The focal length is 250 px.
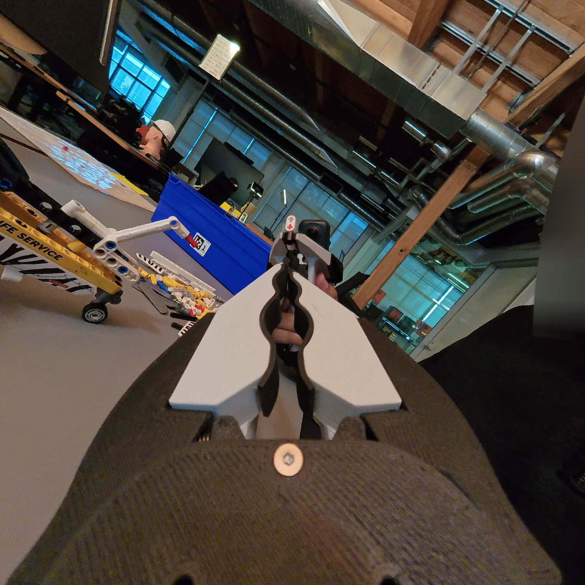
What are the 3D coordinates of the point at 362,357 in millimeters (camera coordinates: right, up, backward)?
(22, -21, -78)

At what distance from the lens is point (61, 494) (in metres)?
0.10

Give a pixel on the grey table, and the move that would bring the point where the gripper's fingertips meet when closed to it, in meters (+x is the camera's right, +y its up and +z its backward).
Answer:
(63, 364), offset (-0.130, -0.055, 0.014)

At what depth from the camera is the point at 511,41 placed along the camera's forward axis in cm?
218.3

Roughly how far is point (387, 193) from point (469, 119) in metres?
2.77

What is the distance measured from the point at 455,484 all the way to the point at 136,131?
3.00 meters

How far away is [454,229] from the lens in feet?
12.26

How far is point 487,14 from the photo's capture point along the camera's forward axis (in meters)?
2.14

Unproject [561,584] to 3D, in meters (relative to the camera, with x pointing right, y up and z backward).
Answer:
(0.156, -0.169, -0.142)

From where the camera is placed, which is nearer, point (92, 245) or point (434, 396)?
point (434, 396)

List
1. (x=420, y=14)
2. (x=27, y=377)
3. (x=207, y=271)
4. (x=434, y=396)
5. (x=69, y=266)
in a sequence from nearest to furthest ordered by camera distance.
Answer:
(x=434, y=396)
(x=27, y=377)
(x=69, y=266)
(x=207, y=271)
(x=420, y=14)

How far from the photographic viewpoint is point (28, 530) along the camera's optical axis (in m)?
0.08

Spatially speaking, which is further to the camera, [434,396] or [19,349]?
[19,349]

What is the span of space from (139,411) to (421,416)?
72 mm

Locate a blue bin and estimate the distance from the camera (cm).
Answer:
[215, 234], 45.4 cm

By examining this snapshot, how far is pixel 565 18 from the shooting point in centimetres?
186.8

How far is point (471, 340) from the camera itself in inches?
12.76

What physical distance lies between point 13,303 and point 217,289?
0.27 m

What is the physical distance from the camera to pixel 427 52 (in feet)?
8.39
